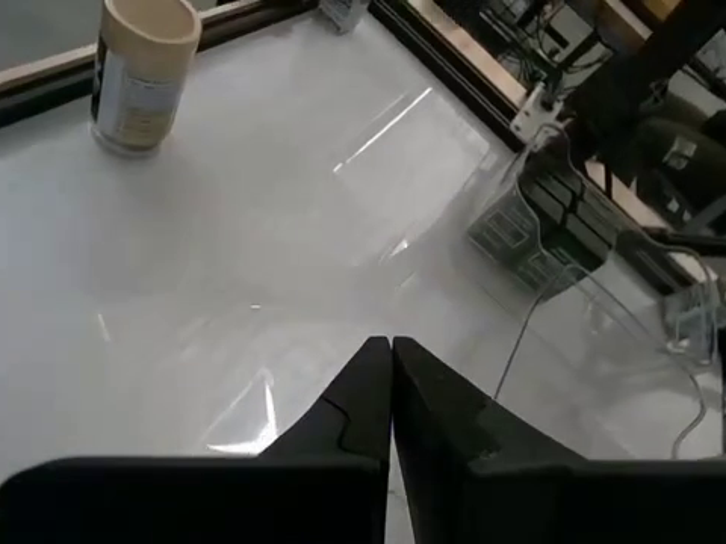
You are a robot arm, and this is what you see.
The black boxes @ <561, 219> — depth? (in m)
around 0.479 m

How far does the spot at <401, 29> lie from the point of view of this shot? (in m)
around 0.669 m

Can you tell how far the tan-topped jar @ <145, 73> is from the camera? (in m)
around 0.308 m

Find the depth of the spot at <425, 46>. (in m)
around 0.676 m

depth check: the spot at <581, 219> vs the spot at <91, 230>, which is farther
the spot at <581, 219>

